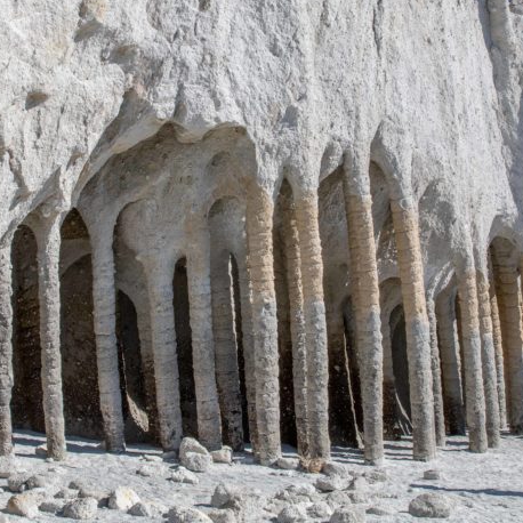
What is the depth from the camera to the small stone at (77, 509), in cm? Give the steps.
Edge pixels: (61, 509), (98, 507)
Actual span across the line of sight ≈ 29.2 cm
Apparent span = √((98 − 61)² + (509 − 507)²) = 37 px
Focal length ≈ 1170 px
Depth = focal length × actual span / apparent span = 1170 × 29.2 / 37 = 923.4 cm
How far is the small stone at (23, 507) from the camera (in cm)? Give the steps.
Edge pixels: (6, 505), (39, 505)
Actual span across the line of sight ≈ 26.2 cm
Apparent span = 39 − 6 = 33 px
Depth = focal length × actual span / apparent span = 1170 × 26.2 / 33 = 928.9 cm
